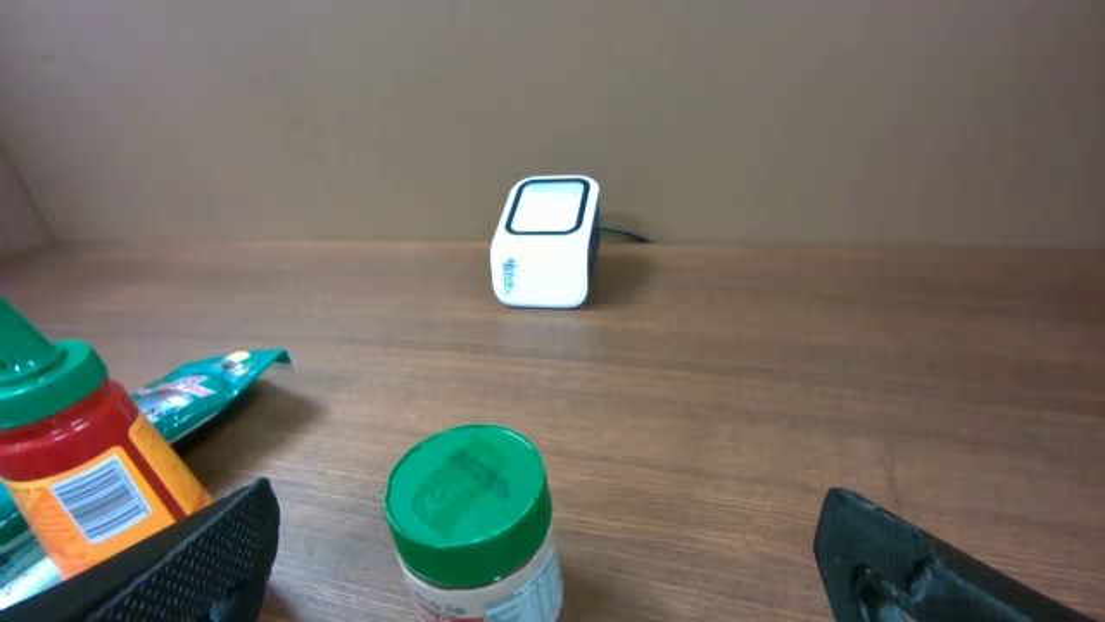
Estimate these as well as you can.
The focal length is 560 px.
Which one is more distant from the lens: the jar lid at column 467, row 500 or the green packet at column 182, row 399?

The green packet.

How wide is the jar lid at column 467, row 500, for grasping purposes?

2.4 inches.

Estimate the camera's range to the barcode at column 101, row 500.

9.9 inches.

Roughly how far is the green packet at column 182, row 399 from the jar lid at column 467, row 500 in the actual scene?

10.3 inches.

